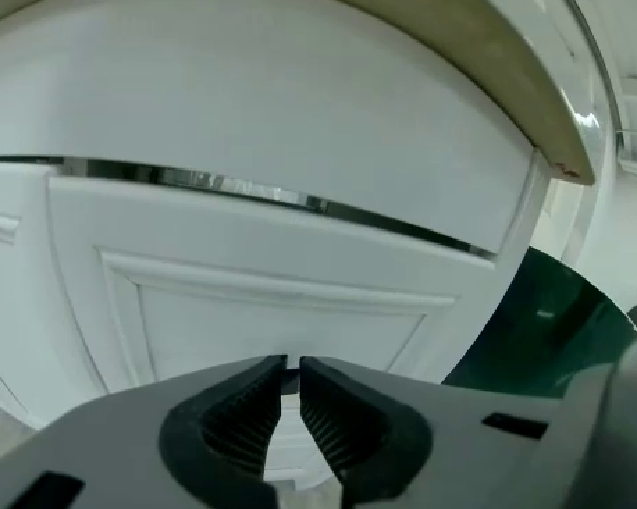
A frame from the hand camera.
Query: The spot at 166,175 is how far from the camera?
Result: Close to 88 mm.
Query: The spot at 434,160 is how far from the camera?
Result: Close to 116 mm.
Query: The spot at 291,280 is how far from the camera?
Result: Close to 115 mm.
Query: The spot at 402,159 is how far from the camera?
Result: Close to 111 mm.
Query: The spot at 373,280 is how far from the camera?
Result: Close to 127 mm.
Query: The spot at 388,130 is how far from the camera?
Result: Close to 105 mm.
